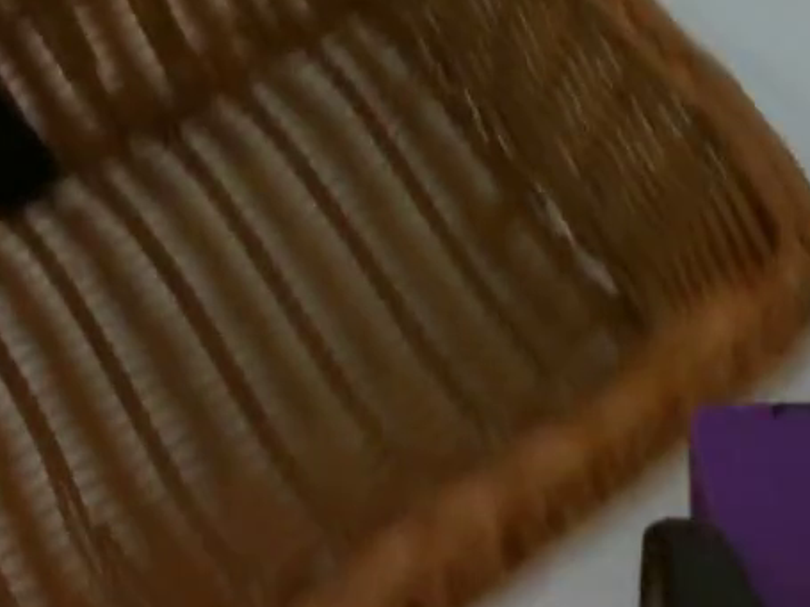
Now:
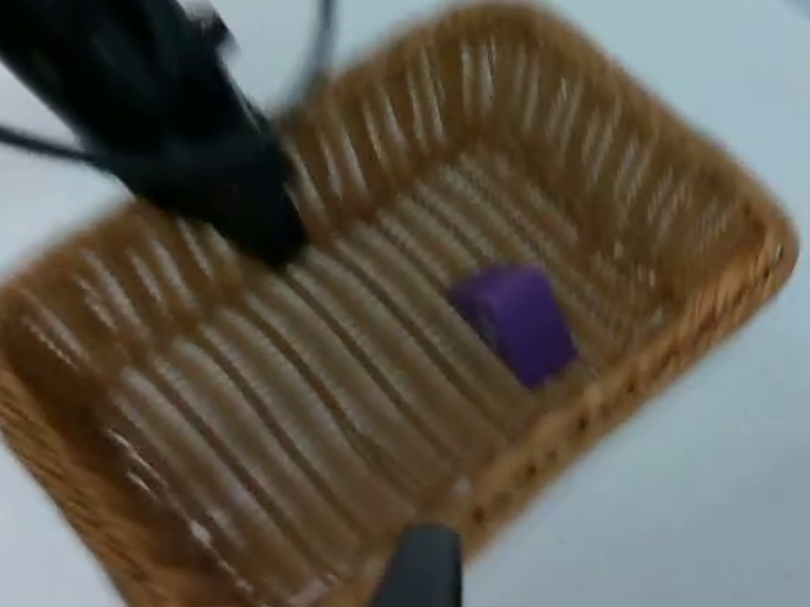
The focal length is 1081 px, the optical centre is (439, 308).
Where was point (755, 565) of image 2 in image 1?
out of view
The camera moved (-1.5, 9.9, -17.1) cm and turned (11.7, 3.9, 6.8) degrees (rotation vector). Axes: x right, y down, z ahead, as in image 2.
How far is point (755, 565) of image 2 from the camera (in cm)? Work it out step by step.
Match in image 1: out of view, so can't triangulate
Estimated depth ≈ 54.5 cm
